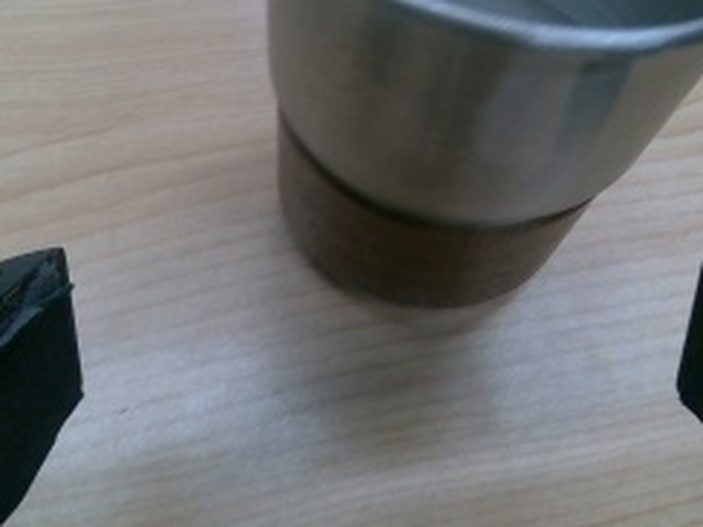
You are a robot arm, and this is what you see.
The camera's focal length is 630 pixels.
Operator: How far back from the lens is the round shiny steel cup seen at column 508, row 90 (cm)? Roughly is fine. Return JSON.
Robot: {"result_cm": 8}
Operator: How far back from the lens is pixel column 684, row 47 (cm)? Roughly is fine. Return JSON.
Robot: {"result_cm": 7}
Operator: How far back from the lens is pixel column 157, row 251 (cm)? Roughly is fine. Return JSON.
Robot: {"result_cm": 15}
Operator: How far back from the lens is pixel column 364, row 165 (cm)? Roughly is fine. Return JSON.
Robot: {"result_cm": 10}
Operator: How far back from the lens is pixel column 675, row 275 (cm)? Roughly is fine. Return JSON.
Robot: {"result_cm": 16}
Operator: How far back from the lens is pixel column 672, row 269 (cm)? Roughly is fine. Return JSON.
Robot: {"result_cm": 16}
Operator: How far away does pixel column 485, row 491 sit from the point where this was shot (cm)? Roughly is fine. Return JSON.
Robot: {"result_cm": 13}
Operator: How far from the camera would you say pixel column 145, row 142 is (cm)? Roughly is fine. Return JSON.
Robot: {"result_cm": 16}
